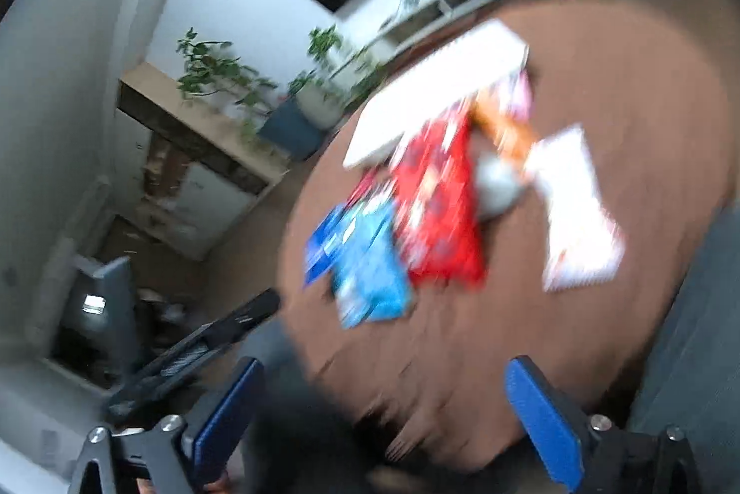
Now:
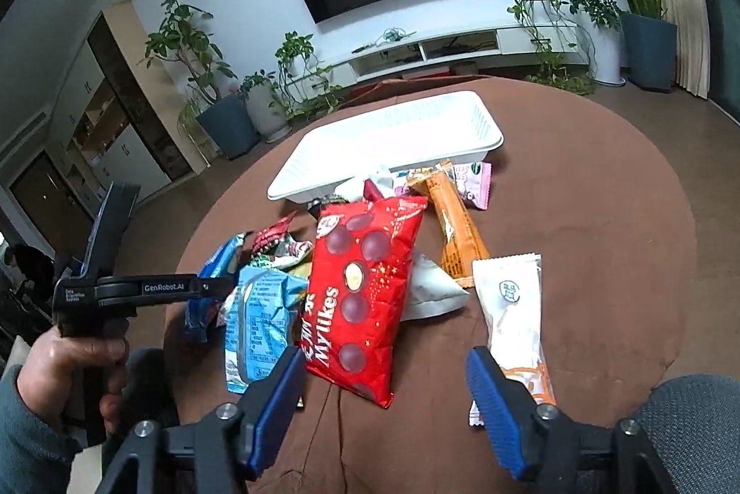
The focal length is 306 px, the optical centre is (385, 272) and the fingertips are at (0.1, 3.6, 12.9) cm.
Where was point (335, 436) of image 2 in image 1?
[445, 319]
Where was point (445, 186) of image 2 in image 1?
[489, 108]
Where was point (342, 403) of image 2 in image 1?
[447, 290]
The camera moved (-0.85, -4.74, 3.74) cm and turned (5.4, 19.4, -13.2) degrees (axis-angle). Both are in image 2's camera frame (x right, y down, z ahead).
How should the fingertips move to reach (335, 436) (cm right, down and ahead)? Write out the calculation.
Match in image 1: (445, 319)
Lens distortion: too large to triangulate
Estimated depth ~ 16.7 cm
Right of the camera ~ -3.1 cm
Down from the camera ~ 10.1 cm
Offset = (right, down, depth) - fingertips = (-3.1, 10.1, 16.7) - (0.1, 3.6, 12.9) = (-3.2, 6.5, 3.8) cm
Between the fingers? no
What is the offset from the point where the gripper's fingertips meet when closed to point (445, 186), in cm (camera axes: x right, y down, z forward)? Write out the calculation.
Match in image 1: (489, 108)
Lens distortion: too large to triangulate
Estimated depth ~ 23.6 cm
Right of the camera ~ 4.9 cm
Down from the camera ~ -6.9 cm
Offset = (right, down, depth) - fingertips = (4.9, -6.9, 23.6) - (0.1, 3.6, 12.9) = (4.8, -10.5, 10.7) cm
Between the fingers? no
